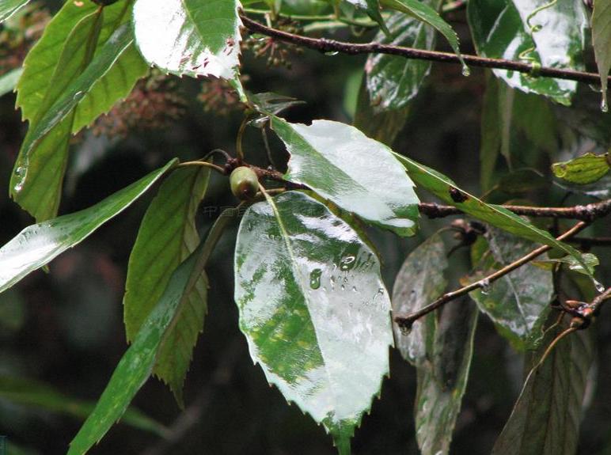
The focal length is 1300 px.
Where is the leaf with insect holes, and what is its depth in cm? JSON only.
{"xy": [351, 172], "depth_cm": 53.2}
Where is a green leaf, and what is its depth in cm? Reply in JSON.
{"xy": [159, 266], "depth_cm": 63.0}
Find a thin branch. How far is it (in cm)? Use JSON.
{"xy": [480, 283], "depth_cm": 60.9}
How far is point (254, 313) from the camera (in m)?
0.517
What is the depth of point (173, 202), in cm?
62.2
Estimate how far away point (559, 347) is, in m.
0.627
